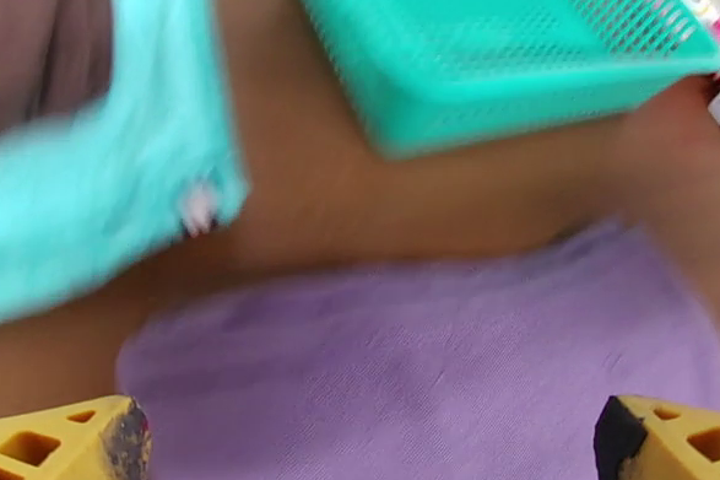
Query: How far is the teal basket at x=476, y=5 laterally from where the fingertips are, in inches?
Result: Right by 3.3 in
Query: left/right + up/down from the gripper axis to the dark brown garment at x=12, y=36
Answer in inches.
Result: Left by 7.7 in, up by 2.1 in
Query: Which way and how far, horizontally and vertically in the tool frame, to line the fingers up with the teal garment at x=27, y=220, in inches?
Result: Left by 6.7 in, down by 1.1 in
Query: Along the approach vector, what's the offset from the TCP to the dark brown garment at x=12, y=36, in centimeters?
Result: 16.4 cm
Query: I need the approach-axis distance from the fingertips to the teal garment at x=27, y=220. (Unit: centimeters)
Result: 11.1 cm
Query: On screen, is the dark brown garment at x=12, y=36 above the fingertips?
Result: Yes
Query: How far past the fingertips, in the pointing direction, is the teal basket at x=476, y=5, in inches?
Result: 16.0 in
